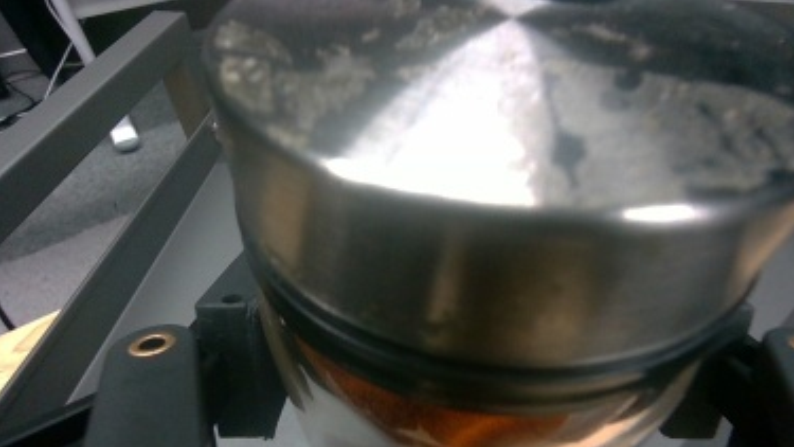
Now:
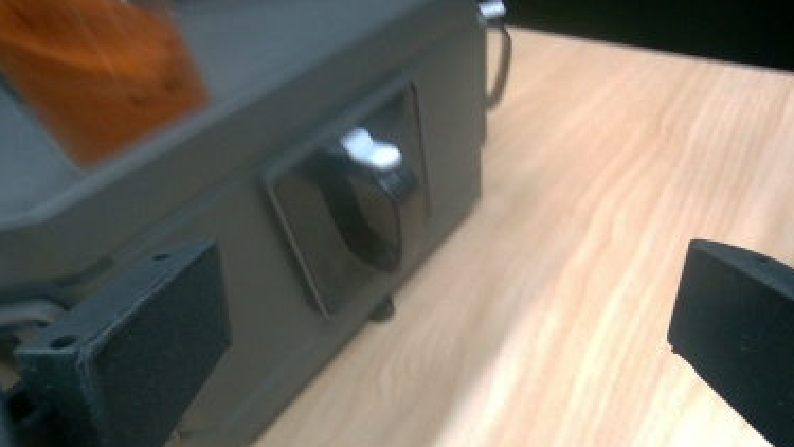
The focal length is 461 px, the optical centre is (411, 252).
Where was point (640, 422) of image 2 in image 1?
out of view
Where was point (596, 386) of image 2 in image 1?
out of view
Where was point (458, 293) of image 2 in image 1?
out of view
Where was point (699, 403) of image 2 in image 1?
out of view
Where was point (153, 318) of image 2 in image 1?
on the gripper
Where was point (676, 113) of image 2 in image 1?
out of view
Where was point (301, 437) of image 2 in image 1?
out of view
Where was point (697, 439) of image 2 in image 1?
out of view
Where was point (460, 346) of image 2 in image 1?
out of view
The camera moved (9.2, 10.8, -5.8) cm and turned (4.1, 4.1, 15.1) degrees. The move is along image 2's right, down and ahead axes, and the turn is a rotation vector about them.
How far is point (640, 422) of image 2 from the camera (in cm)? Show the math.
Same point in image 1: out of view, so can't triangulate
Depth by eye ≈ 17.5 cm
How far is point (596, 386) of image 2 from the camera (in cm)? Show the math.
Same point in image 1: out of view, so can't triangulate
Depth by eye ≈ 18.8 cm
